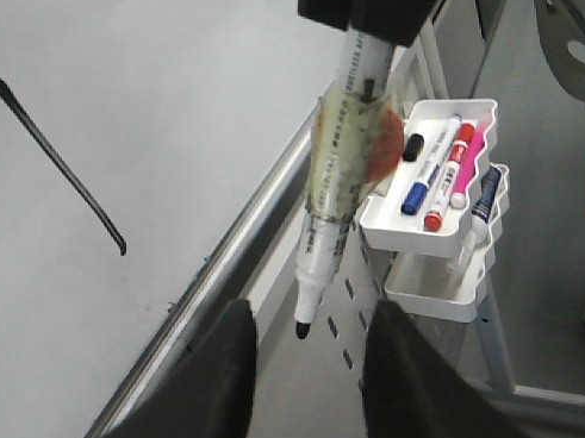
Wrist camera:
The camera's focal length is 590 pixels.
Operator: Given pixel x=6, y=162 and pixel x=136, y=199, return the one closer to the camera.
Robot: The closer one is pixel x=6, y=162.
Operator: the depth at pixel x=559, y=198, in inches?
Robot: It's roughly 56.0 in from the lens.
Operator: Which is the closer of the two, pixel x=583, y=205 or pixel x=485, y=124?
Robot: Pixel x=485, y=124, by the look of it.
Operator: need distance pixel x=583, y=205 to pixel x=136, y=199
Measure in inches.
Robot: Straight line: 52.6 in.
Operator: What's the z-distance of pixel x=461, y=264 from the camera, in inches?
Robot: Estimated at 21.6 in.
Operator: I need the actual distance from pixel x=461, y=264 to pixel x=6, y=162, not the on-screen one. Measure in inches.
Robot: That's roughly 16.7 in.
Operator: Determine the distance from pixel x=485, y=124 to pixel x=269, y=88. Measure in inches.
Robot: They're about 11.1 in apart.
